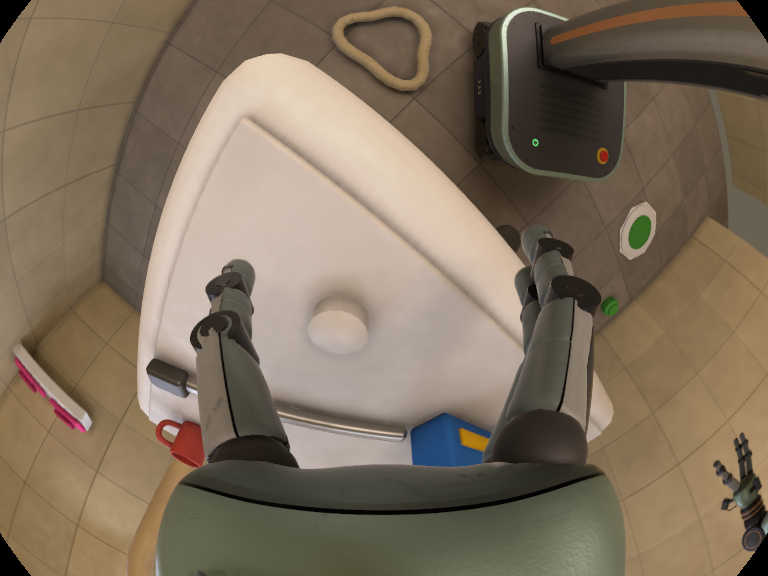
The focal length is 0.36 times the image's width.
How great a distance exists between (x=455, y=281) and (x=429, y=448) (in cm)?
19.0

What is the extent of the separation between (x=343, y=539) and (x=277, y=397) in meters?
0.29

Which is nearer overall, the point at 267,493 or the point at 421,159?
the point at 267,493

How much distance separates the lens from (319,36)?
56.5cm

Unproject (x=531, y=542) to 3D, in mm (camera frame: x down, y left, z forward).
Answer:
(29, -17, 18)

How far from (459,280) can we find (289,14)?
0.96m

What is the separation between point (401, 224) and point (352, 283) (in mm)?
53

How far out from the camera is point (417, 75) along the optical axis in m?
0.62

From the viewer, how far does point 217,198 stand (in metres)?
0.15

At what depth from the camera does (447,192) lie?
183 millimetres

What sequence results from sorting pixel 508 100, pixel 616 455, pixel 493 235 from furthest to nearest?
1. pixel 616 455
2. pixel 508 100
3. pixel 493 235

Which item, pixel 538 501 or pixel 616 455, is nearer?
pixel 538 501

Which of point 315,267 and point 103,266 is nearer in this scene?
point 315,267

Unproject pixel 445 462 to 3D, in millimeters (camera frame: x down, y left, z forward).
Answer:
(176, -62, 234)

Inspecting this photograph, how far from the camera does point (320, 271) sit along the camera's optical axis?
7.31 inches

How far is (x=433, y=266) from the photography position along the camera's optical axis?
0.614ft

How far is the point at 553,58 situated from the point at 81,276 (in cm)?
205.6

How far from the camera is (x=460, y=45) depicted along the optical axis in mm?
581

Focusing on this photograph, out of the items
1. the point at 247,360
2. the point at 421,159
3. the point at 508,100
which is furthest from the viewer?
the point at 508,100

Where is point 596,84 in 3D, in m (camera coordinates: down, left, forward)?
(-0.524, -0.547, 0.413)

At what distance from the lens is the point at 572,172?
56.6 cm

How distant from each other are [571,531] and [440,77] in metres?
0.93

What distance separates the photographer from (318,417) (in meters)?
0.28
